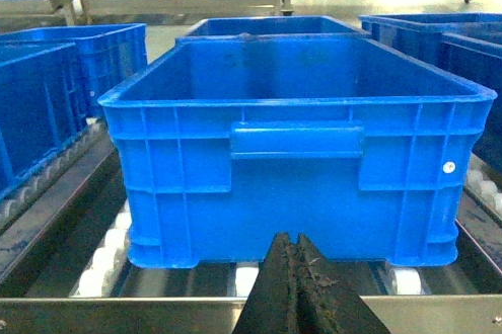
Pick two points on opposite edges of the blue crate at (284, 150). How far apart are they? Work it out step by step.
True size ≈ 29.1 cm
Edge pixels: (120, 151), (471, 150)
Apparent size = √((471 − 120)² + (151 − 150)²) = 351 px
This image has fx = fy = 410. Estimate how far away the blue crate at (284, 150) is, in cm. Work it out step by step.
Distance from the camera = focal length × true size / apparent size = 410 × 29.1 / 351 = 34.0 cm
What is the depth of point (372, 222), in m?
0.360
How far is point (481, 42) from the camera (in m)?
0.585
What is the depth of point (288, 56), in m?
0.707
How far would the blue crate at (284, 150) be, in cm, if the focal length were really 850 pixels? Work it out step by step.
Distance from the camera = focal length × true size / apparent size = 850 × 29.1 / 351 = 70.5 cm
